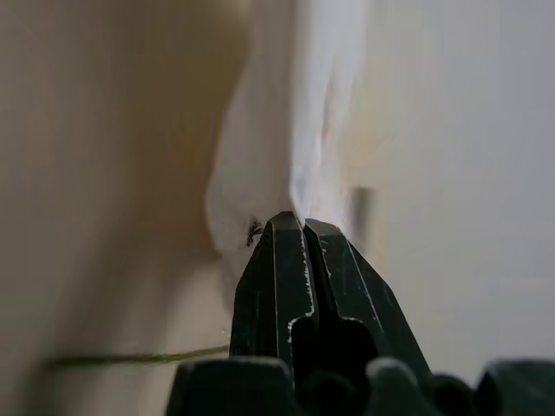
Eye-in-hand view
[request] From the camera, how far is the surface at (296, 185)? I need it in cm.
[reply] That's 8.0 centimeters.
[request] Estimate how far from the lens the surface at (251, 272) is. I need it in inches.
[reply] That's 2.7 inches.
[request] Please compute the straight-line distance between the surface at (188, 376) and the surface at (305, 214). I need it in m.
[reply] About 0.042 meters, straight-line.
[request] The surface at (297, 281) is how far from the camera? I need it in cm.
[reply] 6.2 centimeters or so.
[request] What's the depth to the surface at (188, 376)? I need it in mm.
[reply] That's 51 millimeters.
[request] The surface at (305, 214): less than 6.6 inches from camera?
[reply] Yes
